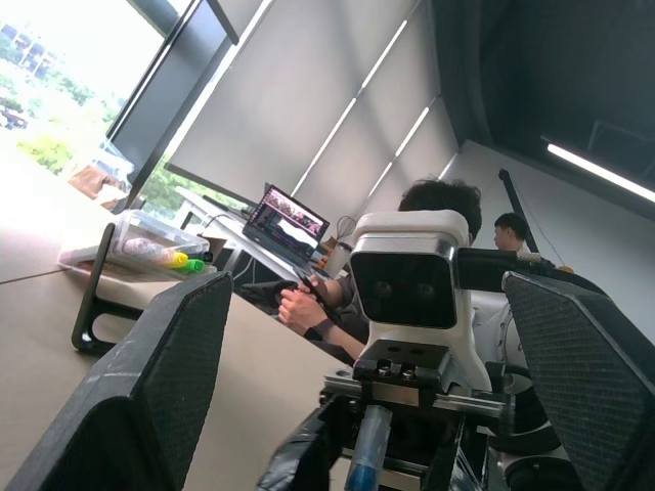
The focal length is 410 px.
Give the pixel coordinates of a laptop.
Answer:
(285, 226)

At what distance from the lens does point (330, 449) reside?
13.9cm

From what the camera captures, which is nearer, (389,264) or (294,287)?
(389,264)

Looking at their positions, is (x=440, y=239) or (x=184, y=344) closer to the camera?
(x=184, y=344)

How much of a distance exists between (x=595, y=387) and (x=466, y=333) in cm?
10.0

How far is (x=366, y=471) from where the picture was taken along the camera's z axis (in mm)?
136

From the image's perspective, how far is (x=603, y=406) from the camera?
2.64 inches

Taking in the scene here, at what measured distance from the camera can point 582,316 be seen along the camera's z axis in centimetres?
7.3

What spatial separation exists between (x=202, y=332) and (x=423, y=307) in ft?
0.327

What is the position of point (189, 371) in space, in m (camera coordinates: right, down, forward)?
(-0.026, 0.023, 0.075)

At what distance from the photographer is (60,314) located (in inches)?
12.64

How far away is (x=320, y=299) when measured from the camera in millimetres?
960

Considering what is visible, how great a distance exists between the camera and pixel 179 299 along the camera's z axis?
0.078 meters

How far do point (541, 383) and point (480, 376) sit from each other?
3.65 inches

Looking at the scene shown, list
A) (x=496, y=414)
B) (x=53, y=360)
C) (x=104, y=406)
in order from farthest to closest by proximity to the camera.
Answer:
(x=53, y=360), (x=496, y=414), (x=104, y=406)

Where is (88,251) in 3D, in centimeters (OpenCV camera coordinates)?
(-22.2, 0.3, 36.5)

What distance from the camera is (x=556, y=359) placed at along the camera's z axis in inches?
3.19

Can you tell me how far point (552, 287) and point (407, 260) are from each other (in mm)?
67
